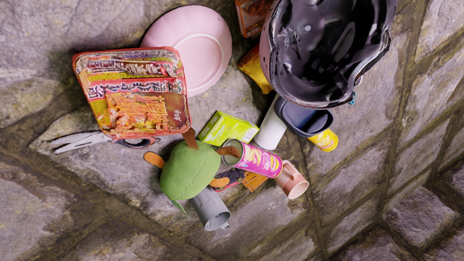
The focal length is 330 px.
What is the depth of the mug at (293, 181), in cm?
109.6
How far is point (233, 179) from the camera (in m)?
0.952
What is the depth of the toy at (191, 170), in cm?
79.6
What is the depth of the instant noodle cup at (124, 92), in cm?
56.3
